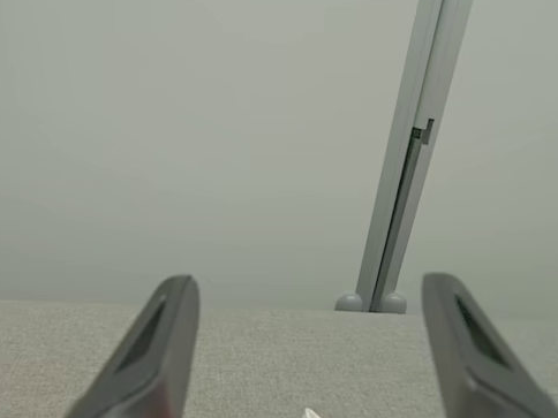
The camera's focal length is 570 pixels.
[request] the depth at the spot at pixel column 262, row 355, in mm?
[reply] I'd say 410 mm.
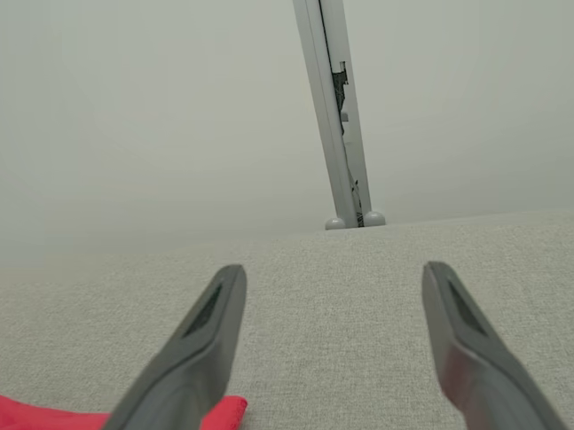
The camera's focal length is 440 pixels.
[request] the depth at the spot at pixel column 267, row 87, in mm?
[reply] I'd say 710 mm.
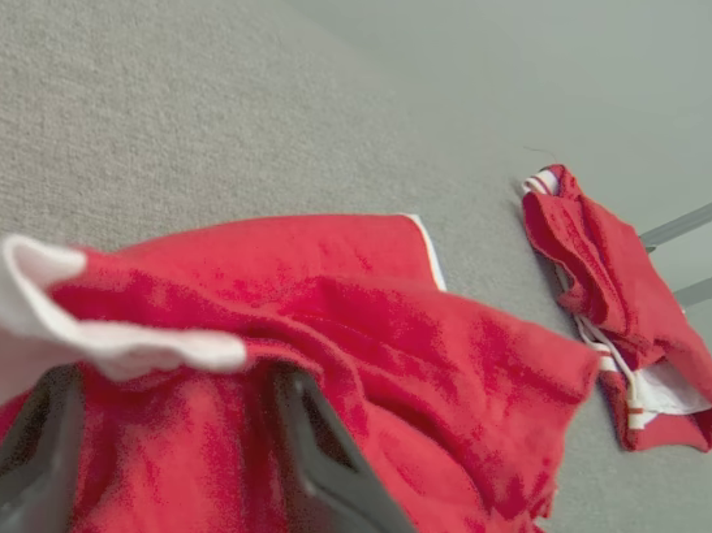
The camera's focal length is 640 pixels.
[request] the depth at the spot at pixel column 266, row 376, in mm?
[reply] I'd say 104 mm.
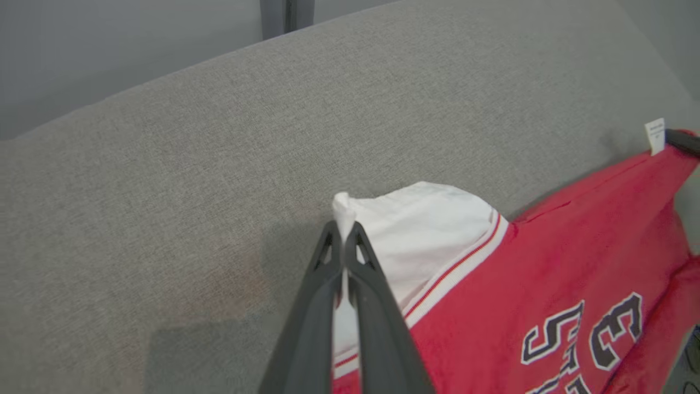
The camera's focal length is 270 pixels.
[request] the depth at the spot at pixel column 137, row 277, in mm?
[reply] I'd say 149 mm.
